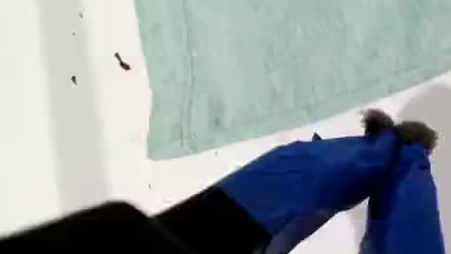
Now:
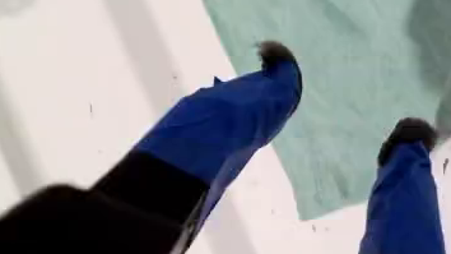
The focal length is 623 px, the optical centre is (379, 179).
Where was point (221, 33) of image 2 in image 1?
out of view
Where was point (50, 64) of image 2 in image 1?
out of view
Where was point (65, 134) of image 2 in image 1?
out of view
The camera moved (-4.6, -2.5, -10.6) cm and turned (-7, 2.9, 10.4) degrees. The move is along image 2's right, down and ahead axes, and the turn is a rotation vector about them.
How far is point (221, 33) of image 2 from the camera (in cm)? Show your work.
Same point in image 1: out of view, so can't triangulate
Depth ≈ 33.5 cm
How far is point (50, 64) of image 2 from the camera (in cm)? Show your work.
Same point in image 1: out of view, so can't triangulate
Depth ≈ 39.1 cm
